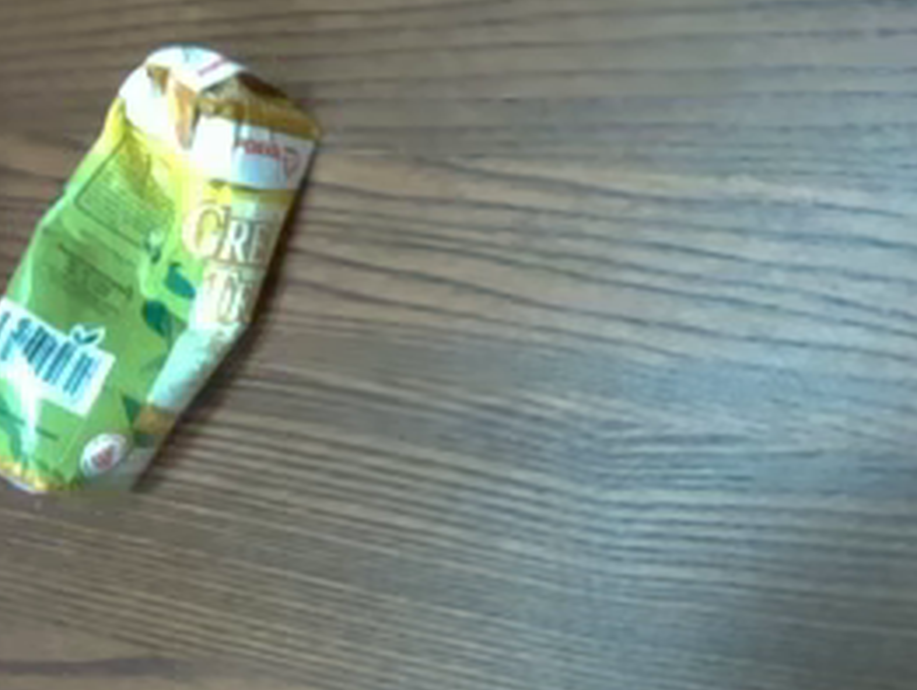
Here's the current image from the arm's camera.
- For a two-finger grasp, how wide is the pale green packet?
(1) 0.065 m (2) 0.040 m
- (1)
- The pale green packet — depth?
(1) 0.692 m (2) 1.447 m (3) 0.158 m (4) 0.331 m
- (4)
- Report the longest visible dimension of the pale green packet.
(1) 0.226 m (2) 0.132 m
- (2)
